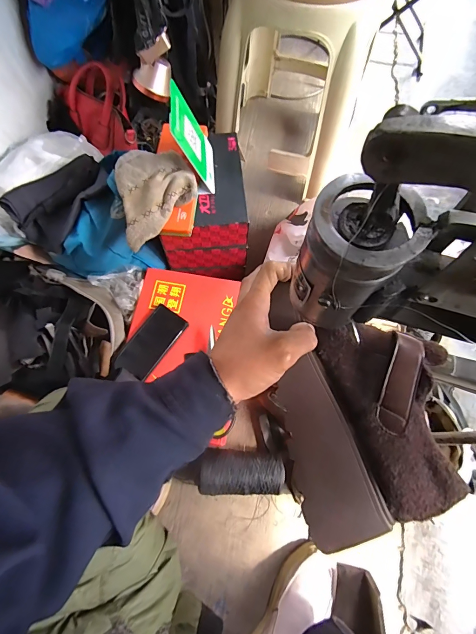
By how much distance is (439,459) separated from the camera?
0.285m

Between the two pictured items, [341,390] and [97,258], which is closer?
[341,390]

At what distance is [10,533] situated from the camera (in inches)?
8.43

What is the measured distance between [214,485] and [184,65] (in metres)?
0.853

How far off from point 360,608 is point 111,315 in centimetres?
69.8

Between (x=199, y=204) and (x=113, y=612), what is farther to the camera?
(x=199, y=204)

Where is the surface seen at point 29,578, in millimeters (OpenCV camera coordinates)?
(-132, 165, 217)

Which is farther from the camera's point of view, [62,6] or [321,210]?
[62,6]

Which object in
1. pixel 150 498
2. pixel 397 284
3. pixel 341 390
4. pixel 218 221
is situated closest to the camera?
pixel 397 284

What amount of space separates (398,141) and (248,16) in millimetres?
645

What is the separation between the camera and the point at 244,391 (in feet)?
0.918

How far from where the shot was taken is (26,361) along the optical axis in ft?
2.031

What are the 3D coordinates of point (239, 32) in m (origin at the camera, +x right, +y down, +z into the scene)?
(0.003, -0.506, 0.594)

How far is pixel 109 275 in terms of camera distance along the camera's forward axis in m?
0.686

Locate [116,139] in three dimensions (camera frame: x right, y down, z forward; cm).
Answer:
(-28.5, -41.7, 78.5)

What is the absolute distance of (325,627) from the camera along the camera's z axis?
0.520m

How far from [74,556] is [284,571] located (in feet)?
1.725

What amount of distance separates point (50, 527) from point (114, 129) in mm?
819

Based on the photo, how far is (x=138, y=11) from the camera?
52.6 centimetres

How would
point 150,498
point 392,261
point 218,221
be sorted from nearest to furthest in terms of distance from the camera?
point 392,261
point 150,498
point 218,221

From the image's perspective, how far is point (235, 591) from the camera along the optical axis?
0.623 m

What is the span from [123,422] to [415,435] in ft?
0.782

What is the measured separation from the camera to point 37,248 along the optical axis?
0.659m
